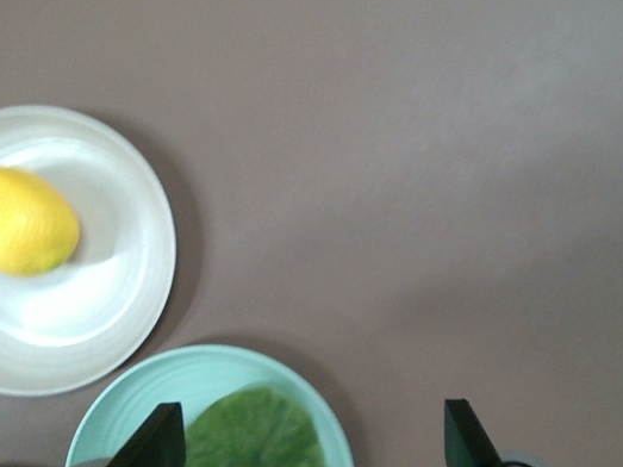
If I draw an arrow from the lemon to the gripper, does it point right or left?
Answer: Right.
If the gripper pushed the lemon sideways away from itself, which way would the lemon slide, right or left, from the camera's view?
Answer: Left.
